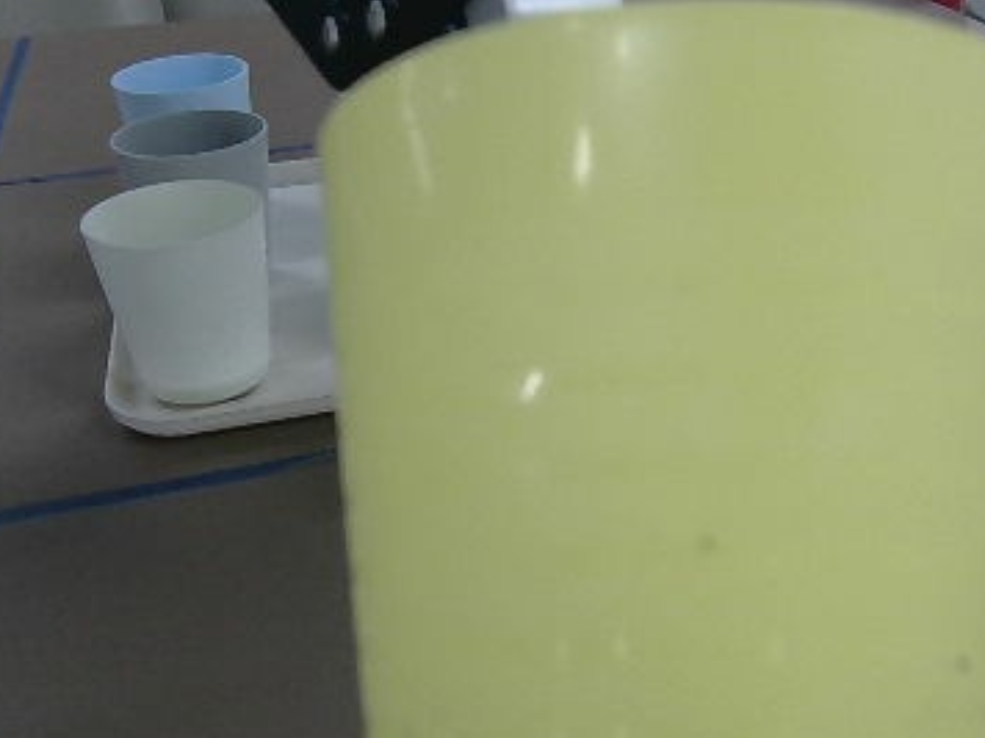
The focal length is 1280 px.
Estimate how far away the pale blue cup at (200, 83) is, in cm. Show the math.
Actual size ≈ 7.3 cm
Edge pixels: (115, 93), (247, 78)
Size in the image = √((247 − 115)² + (93 − 78)²) = 133 px
Distance = focal length × actual size ÷ size in the image = 1280 × 7.3 ÷ 133 = 70.3 cm
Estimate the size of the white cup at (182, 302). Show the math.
Actual size ≈ 10.2 cm
Edge pixels: (167, 183), (195, 405)
Size in the image = √((195 − 167)² + (405 − 183)²) = 224 px
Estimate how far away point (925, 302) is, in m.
0.106
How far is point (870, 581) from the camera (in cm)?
10.6
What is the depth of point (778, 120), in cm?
10.1
